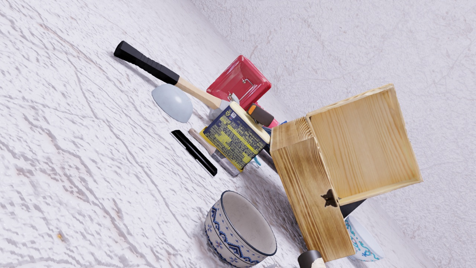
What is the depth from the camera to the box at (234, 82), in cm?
102.3
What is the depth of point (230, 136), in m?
0.769
